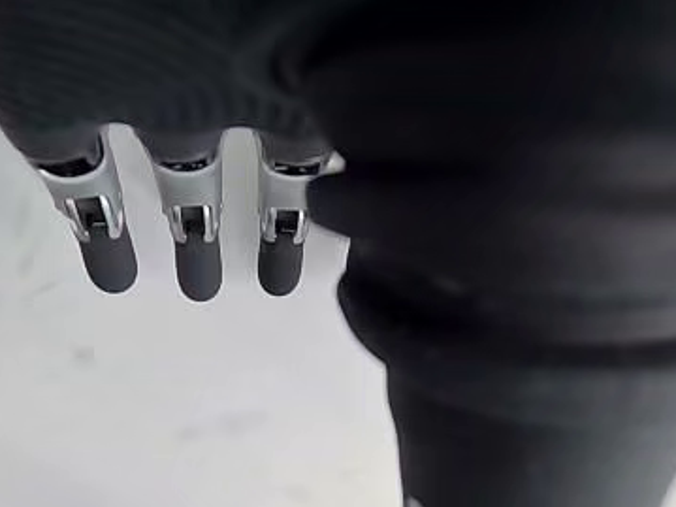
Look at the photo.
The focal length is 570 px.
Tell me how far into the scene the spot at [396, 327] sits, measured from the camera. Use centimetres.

6 centimetres

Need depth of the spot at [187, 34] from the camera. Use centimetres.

7 centimetres

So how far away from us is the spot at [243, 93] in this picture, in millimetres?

75 millimetres

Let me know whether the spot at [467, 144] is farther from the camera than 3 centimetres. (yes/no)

yes

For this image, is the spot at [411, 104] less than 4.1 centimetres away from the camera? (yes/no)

no

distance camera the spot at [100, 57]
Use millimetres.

75 millimetres

